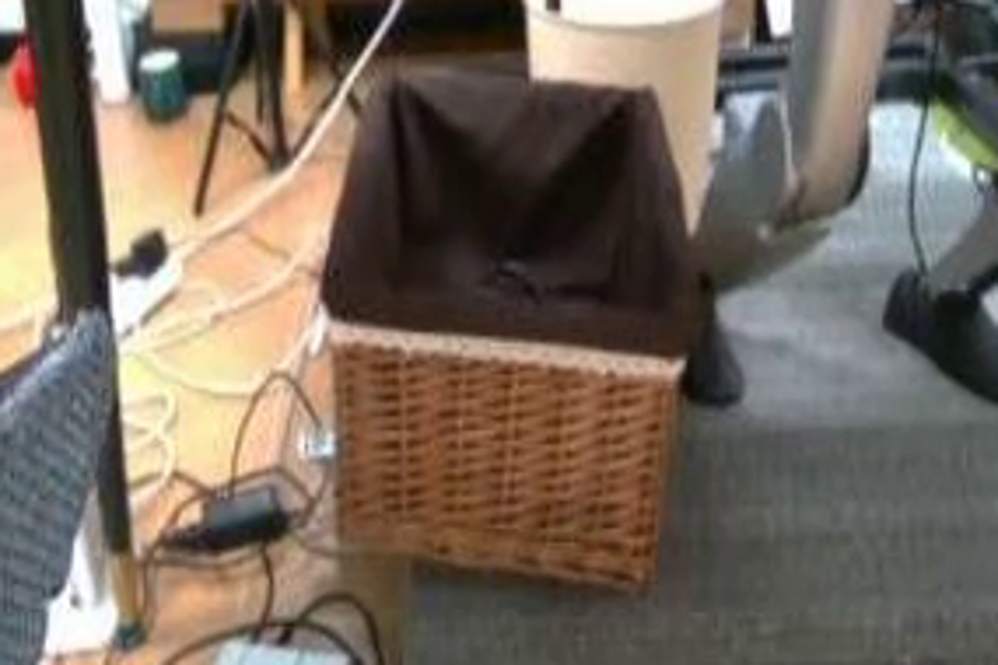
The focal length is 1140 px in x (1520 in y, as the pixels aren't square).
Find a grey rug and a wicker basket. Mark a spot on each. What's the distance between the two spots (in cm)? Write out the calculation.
Grey rug: pixel (905, 568), depth ≈ 105.8 cm
Wicker basket: pixel (484, 453), depth ≈ 101.2 cm
Difference across the image ≈ 40.1 cm
Depth difference = 105.8 - 101.2 = 4.6 cm
Total distance = √(difference across the image² + depth difference²) = √(40.1² + 4.6²) = 40.4 cm
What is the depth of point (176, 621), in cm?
123.0
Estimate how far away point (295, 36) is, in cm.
242.2
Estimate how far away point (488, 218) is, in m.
1.35
